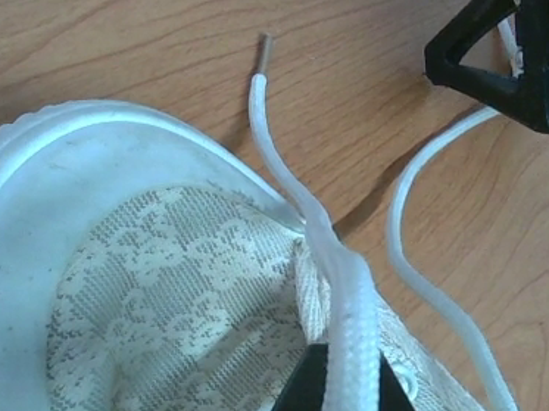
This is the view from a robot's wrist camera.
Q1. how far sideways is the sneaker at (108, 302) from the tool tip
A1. left by 0.049 m

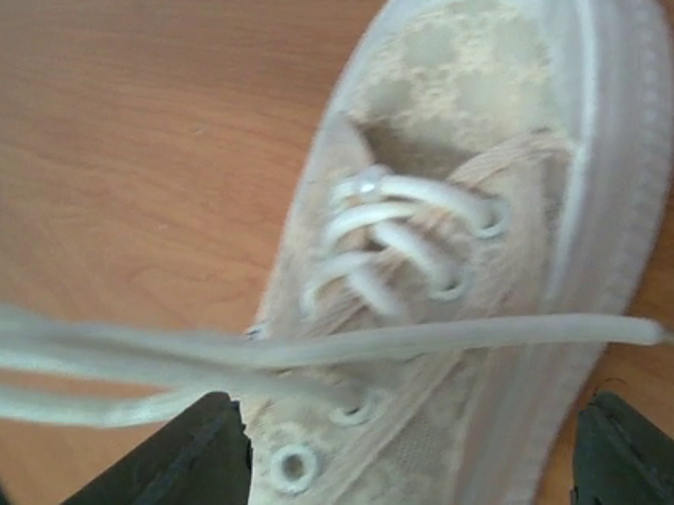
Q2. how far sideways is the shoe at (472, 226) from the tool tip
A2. right by 0.014 m

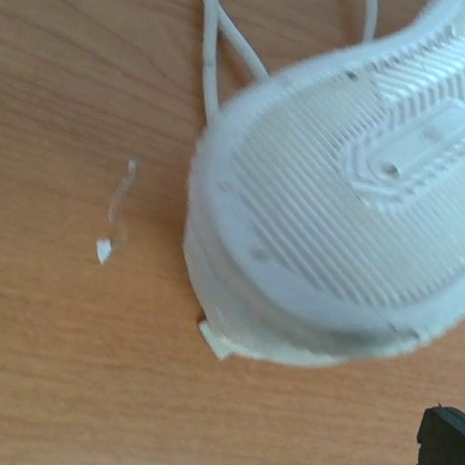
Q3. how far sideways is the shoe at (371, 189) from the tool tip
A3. right by 0.042 m

